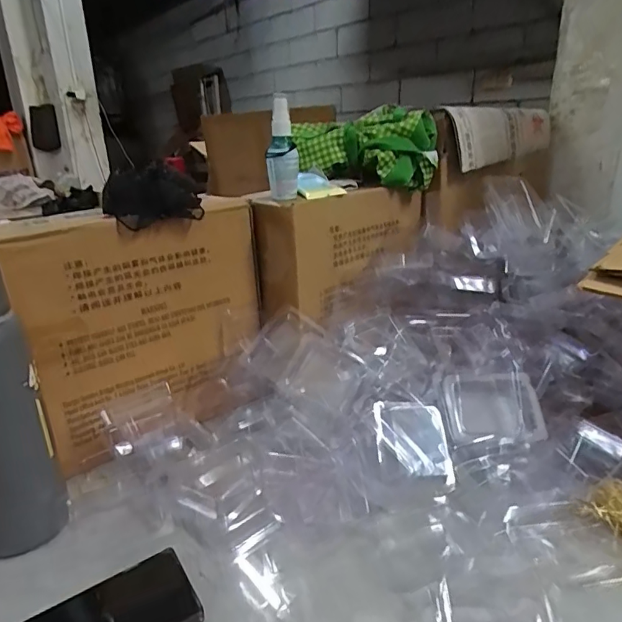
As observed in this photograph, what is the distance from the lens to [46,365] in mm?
498

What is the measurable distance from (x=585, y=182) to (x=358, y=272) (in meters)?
0.537

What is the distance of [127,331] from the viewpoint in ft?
1.782

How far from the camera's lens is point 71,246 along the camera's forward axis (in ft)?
1.566

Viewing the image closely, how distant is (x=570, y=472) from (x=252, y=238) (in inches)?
16.79

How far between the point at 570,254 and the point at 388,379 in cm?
28.4

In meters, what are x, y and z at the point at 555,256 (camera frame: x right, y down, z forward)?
(0.315, -0.070, 0.618)

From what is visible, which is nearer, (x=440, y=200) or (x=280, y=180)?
(x=280, y=180)

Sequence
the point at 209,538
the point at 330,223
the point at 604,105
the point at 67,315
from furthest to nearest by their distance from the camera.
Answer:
the point at 604,105, the point at 330,223, the point at 67,315, the point at 209,538

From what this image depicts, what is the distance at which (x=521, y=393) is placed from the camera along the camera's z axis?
51.9cm

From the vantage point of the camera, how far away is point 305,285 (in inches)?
23.94

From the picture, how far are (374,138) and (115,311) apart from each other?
416mm

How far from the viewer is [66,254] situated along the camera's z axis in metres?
0.476

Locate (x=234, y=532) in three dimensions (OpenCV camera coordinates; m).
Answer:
(-0.071, 0.206, 0.446)

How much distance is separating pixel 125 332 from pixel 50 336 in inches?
2.99

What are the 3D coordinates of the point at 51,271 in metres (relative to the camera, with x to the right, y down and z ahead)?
(-0.256, -0.039, 0.474)

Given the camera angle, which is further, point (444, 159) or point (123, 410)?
point (444, 159)

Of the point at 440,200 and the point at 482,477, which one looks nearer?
the point at 482,477

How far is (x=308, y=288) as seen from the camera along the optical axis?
2.015 feet

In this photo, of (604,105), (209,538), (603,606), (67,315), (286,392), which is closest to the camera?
(603,606)

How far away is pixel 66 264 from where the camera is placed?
1.575 feet

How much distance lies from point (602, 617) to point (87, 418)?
20.17 inches

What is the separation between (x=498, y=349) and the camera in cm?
57.3
